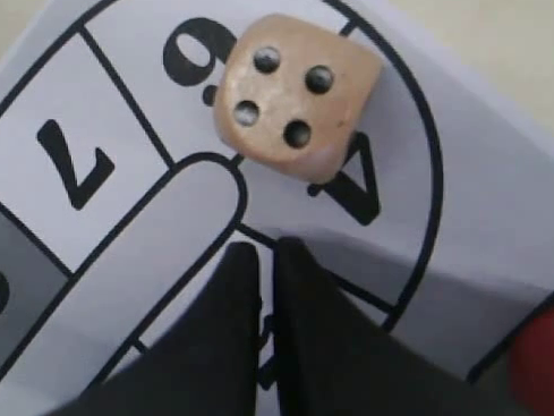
Tell me if the die @ [297, 83] is wider than 7 cm. True or false?
Answer:
False
Please compare the game board @ [83, 198] and the die @ [297, 83] and say which is nearer to the camera.
Answer:
die
